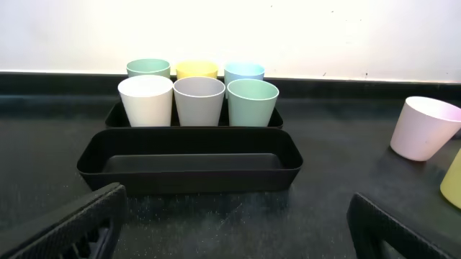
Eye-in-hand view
1. If the gripper pushed the grey plastic cup seen at 199,90 sideways away from itself, which way would the grey plastic cup seen at 199,90 slide, right or left, from the camera's view?
Left.
2. Which direction in the camera image, left or right, would you advise sending the gripper so it ends up nearer the yellow plastic cup seen at 199,65?
Left.
3. Is the yellow plastic cup seen at 199,65 in the direction the gripper goes when it moves left in the camera image?
Yes.
4. If the grey plastic cup seen at 199,90 were pushed farther away from the gripper in the camera view, which side of the gripper would it end up on, left or right?
Left.
